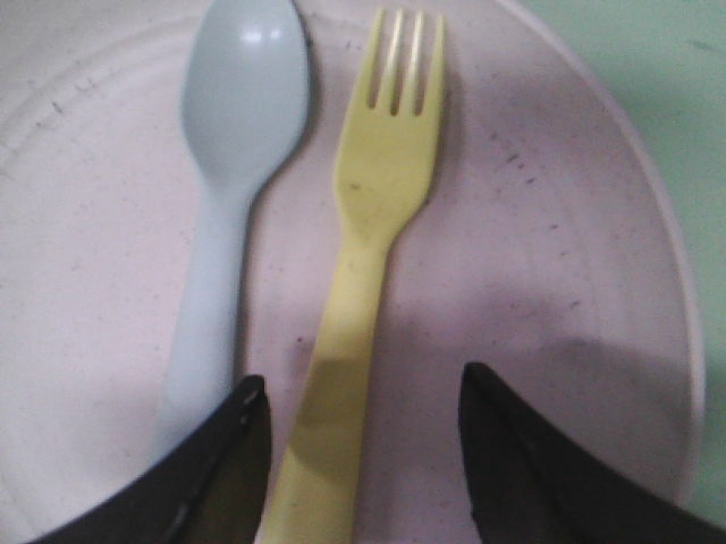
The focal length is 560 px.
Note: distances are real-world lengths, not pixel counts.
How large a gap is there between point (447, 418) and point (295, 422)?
38 mm

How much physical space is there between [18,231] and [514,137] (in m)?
0.130

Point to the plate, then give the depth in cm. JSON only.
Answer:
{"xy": [545, 261], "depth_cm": 14.7}

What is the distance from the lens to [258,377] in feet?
0.367

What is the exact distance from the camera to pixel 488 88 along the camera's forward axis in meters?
0.149

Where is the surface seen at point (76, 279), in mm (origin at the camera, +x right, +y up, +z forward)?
(-72, -5, 143)

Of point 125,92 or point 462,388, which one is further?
point 125,92

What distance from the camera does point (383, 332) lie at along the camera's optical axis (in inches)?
5.66

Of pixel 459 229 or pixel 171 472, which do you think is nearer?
pixel 171 472

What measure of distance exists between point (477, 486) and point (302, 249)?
7.1 cm

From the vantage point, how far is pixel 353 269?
0.138 m

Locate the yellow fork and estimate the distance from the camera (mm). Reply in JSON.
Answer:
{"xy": [386, 170], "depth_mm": 140}

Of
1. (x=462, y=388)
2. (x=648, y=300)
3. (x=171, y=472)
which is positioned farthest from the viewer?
(x=648, y=300)

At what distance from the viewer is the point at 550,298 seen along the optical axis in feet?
0.480

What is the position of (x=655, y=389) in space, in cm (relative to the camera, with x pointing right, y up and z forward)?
(6.8, -3.0, 13.0)

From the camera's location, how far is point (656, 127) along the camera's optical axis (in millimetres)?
151

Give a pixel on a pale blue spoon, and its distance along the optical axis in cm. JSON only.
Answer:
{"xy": [244, 92], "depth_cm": 14.8}

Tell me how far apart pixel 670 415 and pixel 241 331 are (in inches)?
4.06

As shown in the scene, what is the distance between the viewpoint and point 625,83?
0.498 ft

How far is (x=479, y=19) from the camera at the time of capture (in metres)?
0.144
